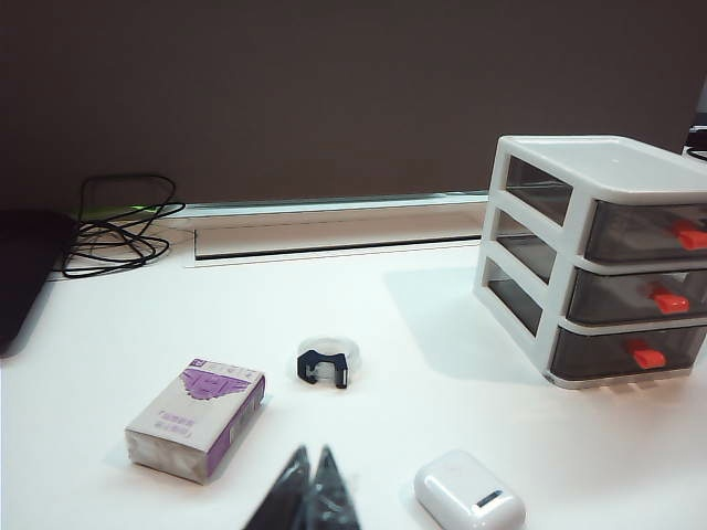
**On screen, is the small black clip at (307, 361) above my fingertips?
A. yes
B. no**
A

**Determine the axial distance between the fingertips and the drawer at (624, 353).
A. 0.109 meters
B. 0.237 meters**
B

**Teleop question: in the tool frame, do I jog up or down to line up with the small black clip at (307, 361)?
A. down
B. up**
A

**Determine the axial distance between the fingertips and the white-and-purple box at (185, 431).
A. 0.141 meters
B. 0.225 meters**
A

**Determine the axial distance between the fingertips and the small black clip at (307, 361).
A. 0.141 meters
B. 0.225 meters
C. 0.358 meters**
B

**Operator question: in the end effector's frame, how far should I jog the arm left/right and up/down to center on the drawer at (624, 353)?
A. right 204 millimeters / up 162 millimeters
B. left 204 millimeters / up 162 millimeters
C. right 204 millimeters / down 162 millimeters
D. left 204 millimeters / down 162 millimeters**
C

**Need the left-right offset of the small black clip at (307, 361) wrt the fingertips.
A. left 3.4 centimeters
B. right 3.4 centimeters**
A

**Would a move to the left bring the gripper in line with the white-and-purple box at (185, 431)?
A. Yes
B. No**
A

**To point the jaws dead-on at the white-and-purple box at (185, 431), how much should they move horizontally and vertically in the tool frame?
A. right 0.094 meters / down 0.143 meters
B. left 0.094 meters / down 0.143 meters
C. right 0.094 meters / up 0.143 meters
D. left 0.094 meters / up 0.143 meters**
B

